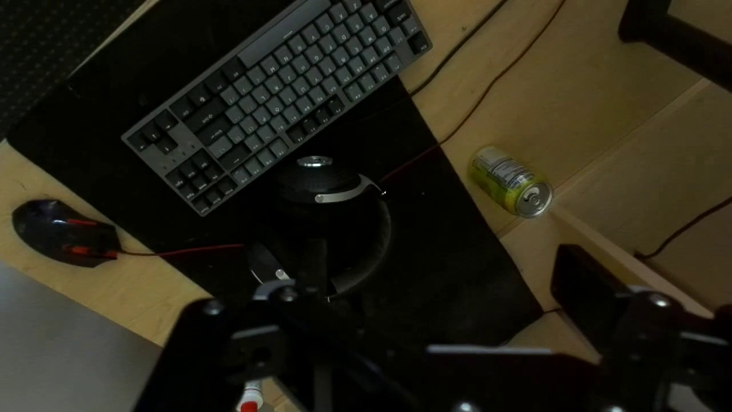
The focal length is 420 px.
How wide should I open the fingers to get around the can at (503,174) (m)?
0.061 metres
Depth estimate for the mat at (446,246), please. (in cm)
70.4 centimetres
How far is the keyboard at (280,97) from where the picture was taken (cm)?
48.7 centimetres
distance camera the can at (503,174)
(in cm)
55.7 centimetres
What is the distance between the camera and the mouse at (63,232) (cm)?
50.2 centimetres
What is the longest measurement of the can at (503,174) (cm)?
12.7 centimetres
